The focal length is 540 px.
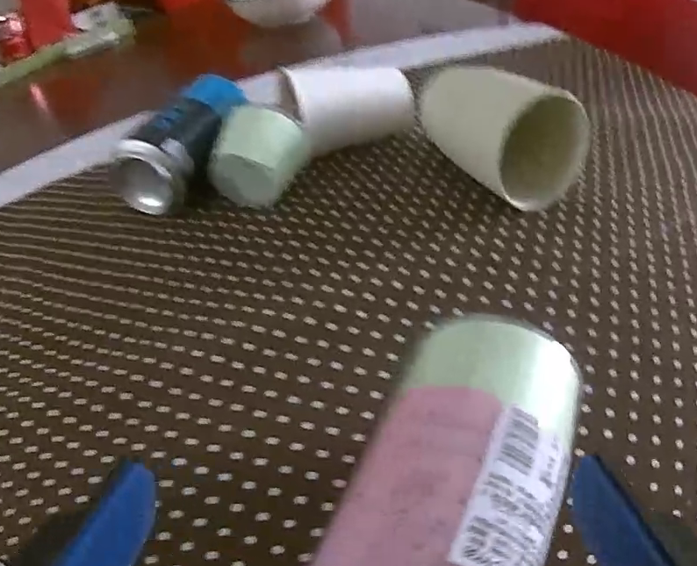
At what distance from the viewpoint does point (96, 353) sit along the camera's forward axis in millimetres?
285

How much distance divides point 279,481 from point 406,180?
23.6cm

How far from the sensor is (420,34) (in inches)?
25.44

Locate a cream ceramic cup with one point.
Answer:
[510,145]

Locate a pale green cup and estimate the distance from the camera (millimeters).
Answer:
(255, 155), 339 millimeters

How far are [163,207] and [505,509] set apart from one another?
30.9cm

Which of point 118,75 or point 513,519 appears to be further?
point 118,75

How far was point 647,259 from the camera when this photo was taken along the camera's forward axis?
0.975ft

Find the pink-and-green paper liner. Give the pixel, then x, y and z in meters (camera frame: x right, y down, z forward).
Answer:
(440,515), at (0.024, 0.062, 0.133)

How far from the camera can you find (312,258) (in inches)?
12.78

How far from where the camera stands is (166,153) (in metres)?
0.343

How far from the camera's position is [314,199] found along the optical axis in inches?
14.65

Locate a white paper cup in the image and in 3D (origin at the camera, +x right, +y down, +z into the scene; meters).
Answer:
(352, 103), at (0.003, -0.131, 0.380)

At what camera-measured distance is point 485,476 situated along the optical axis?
14.1 centimetres

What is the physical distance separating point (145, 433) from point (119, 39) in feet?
2.892

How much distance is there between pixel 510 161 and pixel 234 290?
0.207m

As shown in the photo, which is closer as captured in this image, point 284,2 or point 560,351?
point 560,351

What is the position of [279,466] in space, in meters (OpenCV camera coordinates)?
(-0.030, 0.080, 0.225)

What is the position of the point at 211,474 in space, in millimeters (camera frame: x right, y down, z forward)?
(-61, 84, 224)

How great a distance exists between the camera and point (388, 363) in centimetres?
26.1

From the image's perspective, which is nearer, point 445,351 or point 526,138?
point 445,351

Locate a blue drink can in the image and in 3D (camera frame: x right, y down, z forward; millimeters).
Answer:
[181,151], at (-115, -91, 352)
